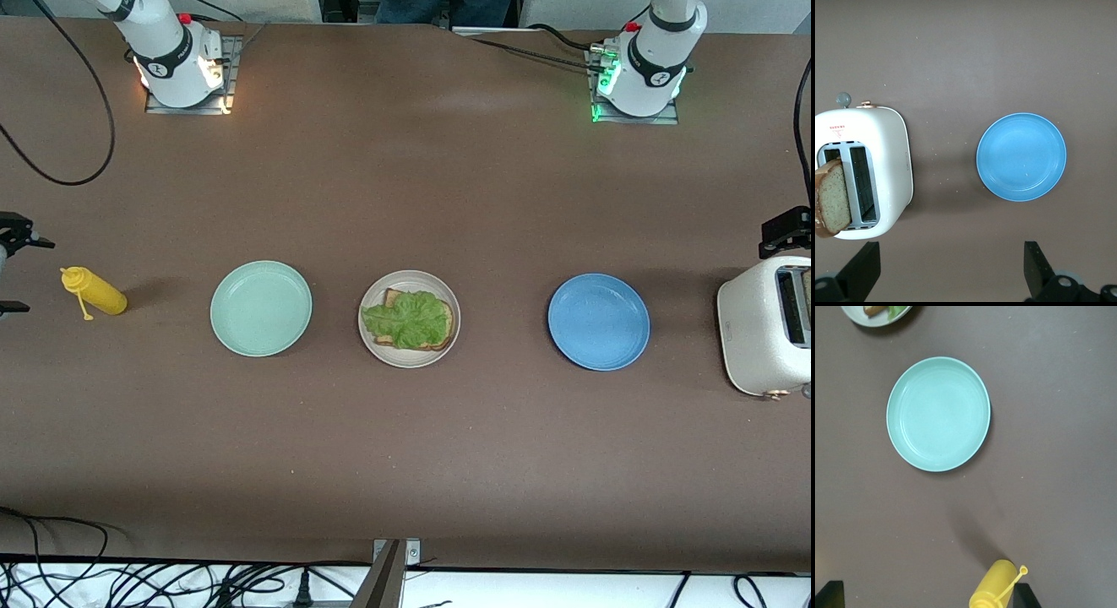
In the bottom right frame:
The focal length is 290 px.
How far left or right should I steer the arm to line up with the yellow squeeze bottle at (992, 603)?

My estimate is 6.8 cm to the right.

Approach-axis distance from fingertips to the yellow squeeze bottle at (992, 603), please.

I'd say 20.0 cm.

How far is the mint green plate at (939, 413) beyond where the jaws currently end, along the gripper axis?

Approx. 38.3 cm.

